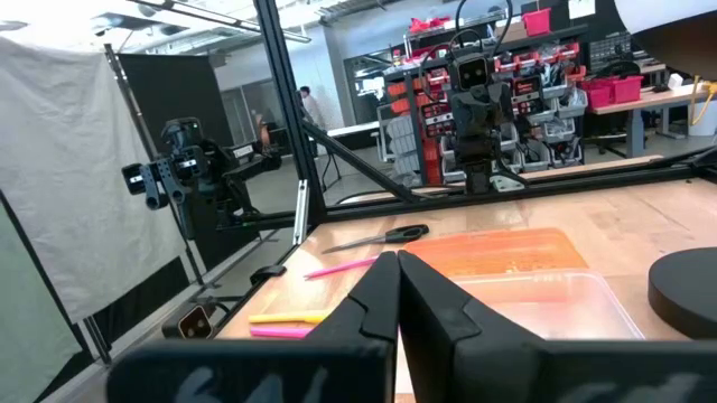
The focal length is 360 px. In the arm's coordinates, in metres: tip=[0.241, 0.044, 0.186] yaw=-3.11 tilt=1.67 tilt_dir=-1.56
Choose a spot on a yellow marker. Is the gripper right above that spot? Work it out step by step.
Yellow marker: pixel (262, 318)
Where the gripper would land: below the picture
Error right in the picture ≈ -0.178 m
Error up in the picture ≈ 0.317 m
Picture right, in the arm's axes = (cos(yaw), sin(yaw)) = (cos(-3.11), sin(-3.11)) = (-1.000, -0.032)
Picture up, in the arm's axes = (-sin(yaw), cos(yaw)) = (0.032, -1.000)
Move = error right * picture right + error up * picture up = -0.178 * (-1.000, -0.032) + 0.317 * (0.032, -1.000) = (0.188, -0.311) m
New position = tip + move = (0.241, 0.044) + (0.188, -0.311) = (0.429, -0.267) m
Length of the move = sqrt(0.188^2 + (-0.311)^2) = 0.363 m
Lined up (within 0.02 m)? 0.363 >= 0.02, so no
